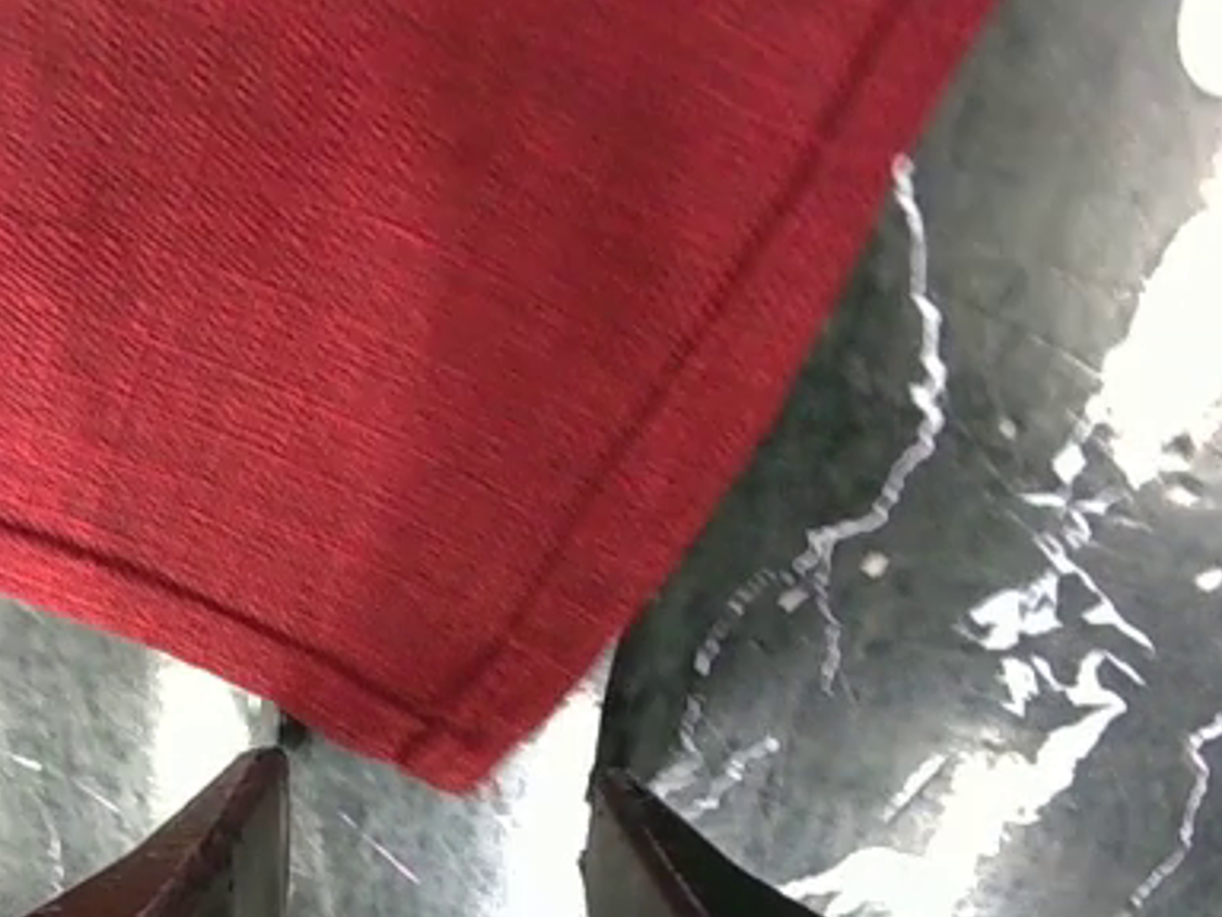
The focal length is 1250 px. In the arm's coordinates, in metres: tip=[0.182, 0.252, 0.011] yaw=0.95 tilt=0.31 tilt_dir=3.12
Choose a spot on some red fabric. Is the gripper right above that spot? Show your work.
Red fabric: pixel (287, 265)
Going straight down, the gripper lands at: (428, 784)
Gap right in the picture ≈ -0.012 m
Gap up in the picture ≈ 0.064 m
Picture right, in the arm's axes = (cos(yaw), sin(yaw)) = (cos(0.95), sin(0.95)) = (0.582, 0.813)
Picture up, in the arm's axes = (-sin(yaw), cos(yaw)) = (-0.813, 0.582)
Move = gap right × picture right + gap up × picture up = -0.012 × (0.582, 0.813) + 0.064 × (-0.813, 0.582) = (-0.059, 0.027) m
Target = tip + move = (0.182, 0.252) + (-0.059, 0.027) = (0.123, 0.279) m
Length of the move = √((-0.059)² + 0.027²) = 0.065 m
Lined up (within 0.02 m)? 0.065 ≥ 0.02, so no
